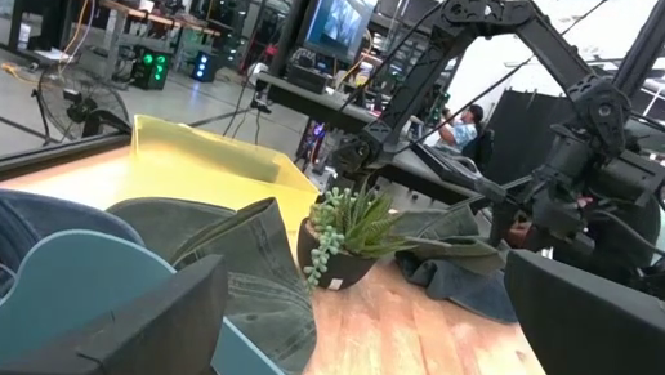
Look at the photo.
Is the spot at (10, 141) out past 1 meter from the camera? yep
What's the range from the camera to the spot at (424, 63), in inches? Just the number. 27.3
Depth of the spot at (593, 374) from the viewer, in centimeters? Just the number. 7.6
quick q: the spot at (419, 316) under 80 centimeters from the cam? yep
